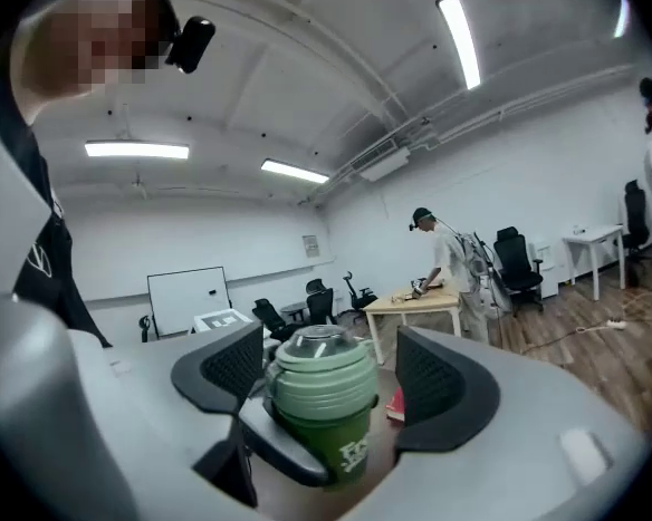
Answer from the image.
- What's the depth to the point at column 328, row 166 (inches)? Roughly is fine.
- The point at column 328, row 166 sits about 130 inches away.
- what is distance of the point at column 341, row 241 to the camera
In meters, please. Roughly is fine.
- About 4.38 meters from the camera.
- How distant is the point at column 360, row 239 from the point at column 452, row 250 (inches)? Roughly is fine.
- 107 inches or so.
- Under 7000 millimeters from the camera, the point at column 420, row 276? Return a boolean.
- True
